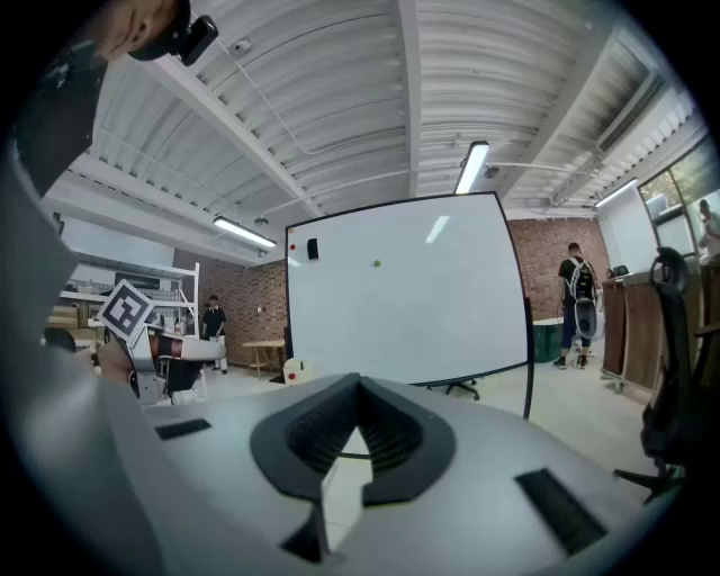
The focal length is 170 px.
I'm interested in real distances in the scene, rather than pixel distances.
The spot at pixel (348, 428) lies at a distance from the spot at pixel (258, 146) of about 2.210 m.
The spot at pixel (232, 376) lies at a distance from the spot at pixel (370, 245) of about 4.142 m.
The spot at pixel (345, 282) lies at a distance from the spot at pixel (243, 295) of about 3.848 m.
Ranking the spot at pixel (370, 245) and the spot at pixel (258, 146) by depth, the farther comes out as the spot at pixel (258, 146).
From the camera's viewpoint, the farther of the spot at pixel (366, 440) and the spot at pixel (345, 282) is the spot at pixel (345, 282).
